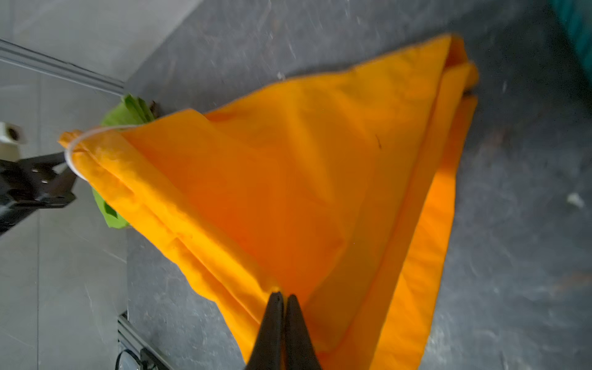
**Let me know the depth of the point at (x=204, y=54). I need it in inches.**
Maybe 15.6 inches.

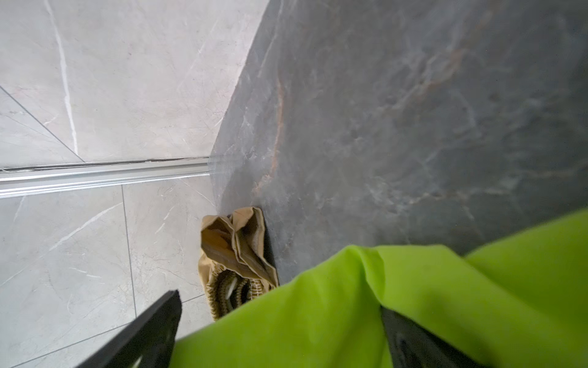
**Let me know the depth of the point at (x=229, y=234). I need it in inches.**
Maybe 8.5 inches.

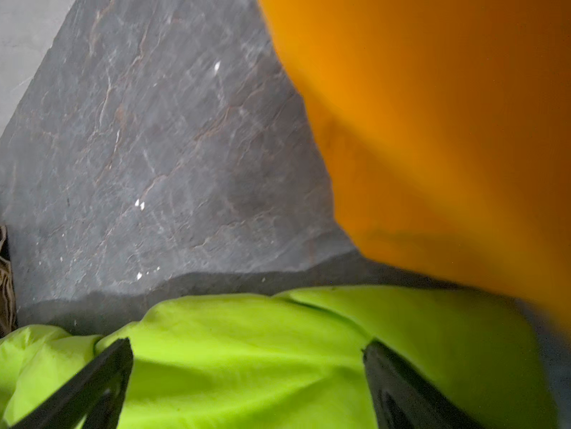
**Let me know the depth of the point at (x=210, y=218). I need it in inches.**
Maybe 5.5 inches.

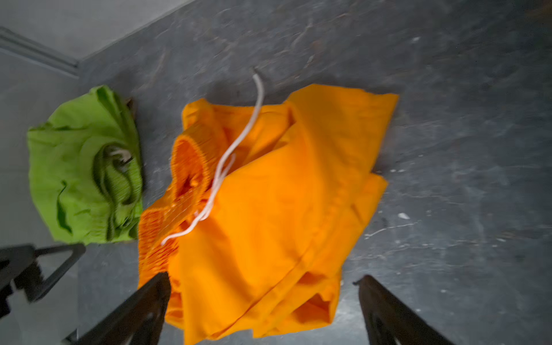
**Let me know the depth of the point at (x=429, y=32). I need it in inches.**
Maybe 7.9 inches.

